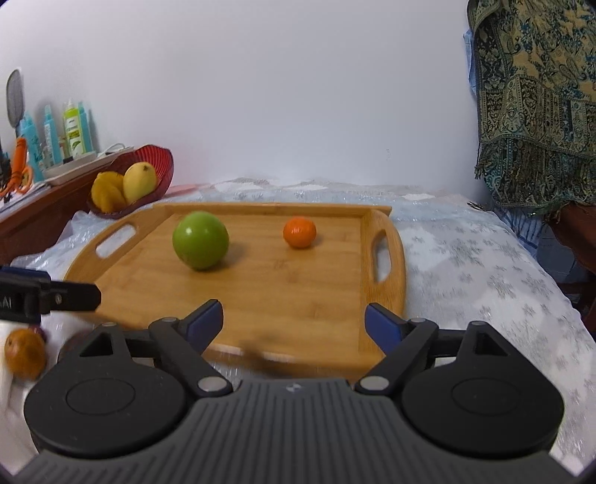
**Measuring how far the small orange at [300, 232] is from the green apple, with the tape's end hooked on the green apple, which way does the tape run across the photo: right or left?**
right

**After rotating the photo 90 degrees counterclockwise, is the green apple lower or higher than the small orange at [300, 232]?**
lower

